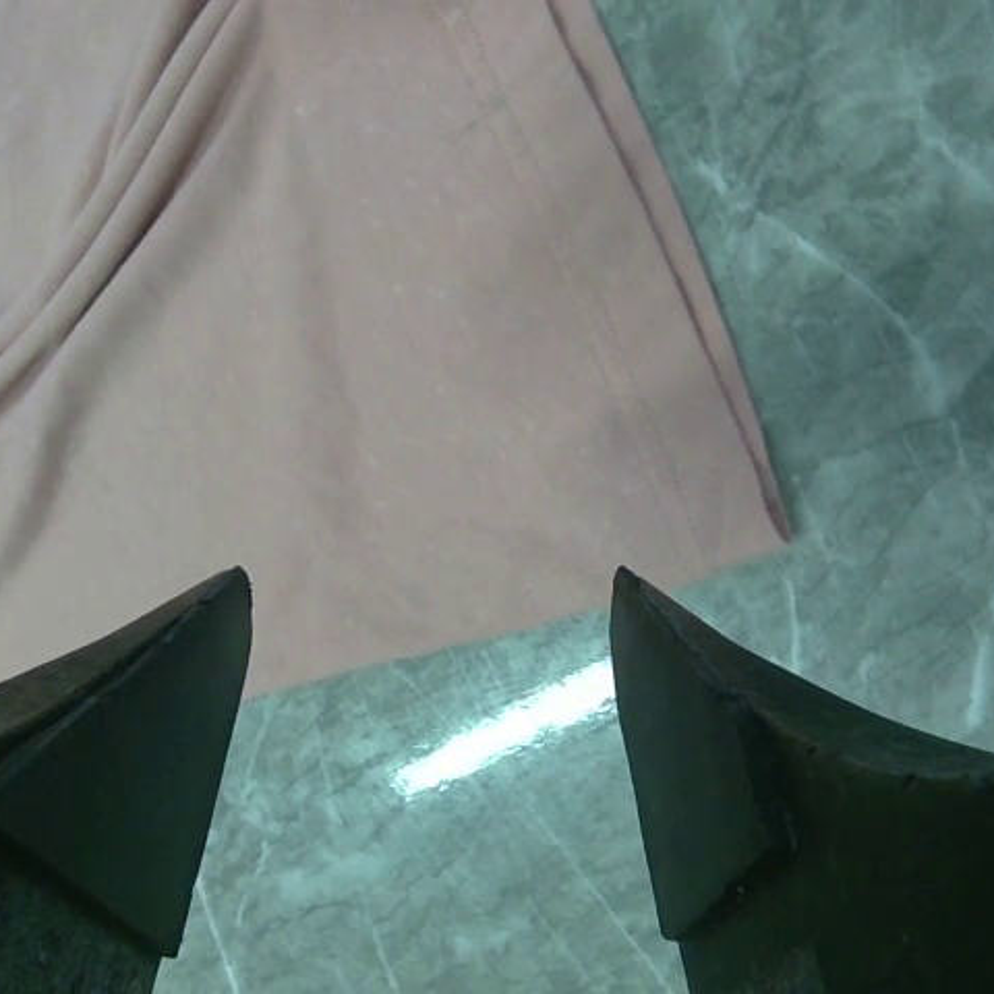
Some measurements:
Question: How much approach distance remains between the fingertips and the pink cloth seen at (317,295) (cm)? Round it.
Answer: approximately 12 centimeters

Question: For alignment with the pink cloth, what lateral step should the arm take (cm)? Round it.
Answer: left: 4 centimeters

